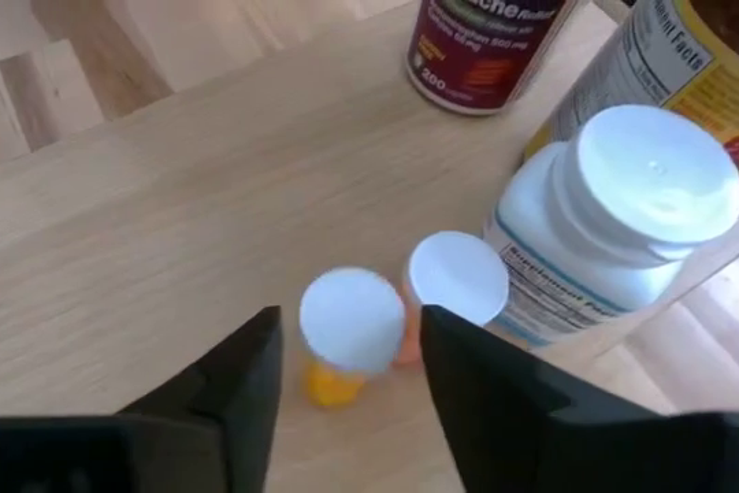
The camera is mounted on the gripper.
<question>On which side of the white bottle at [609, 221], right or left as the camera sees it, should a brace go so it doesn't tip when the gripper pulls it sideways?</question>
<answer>left</answer>
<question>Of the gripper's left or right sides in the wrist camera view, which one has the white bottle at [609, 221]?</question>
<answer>right</answer>
